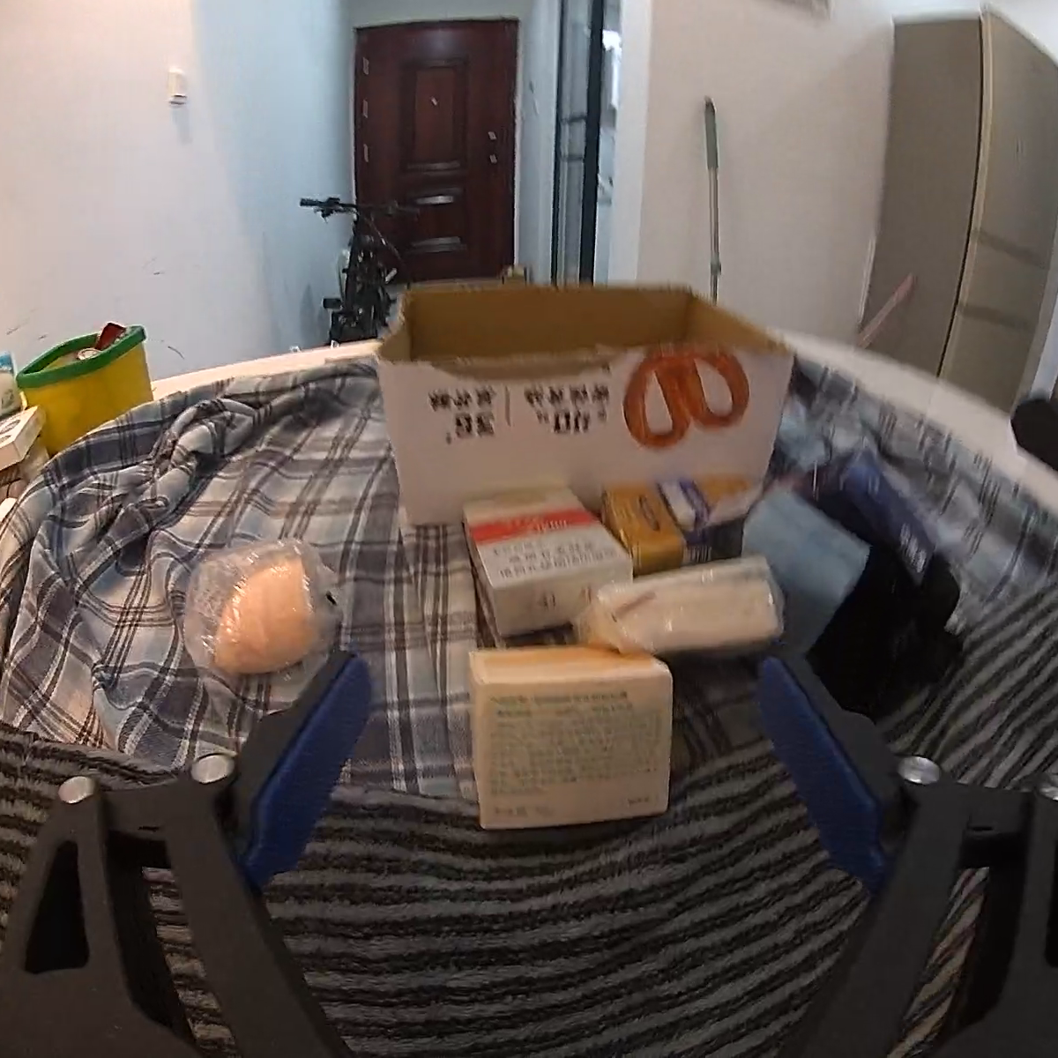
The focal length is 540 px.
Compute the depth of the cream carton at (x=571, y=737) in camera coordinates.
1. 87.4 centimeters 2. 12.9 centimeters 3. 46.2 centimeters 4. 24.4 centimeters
2.
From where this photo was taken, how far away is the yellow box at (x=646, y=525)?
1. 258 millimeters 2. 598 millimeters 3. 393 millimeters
1.
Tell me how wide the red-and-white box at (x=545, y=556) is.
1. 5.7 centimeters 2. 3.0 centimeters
1.
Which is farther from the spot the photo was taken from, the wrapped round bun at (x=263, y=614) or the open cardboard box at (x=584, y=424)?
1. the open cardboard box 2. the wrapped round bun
1.
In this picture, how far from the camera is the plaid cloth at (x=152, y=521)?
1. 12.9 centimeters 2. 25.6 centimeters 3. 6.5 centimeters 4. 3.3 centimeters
2.
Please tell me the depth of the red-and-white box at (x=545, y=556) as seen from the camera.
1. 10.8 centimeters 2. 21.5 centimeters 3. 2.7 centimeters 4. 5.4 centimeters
2.
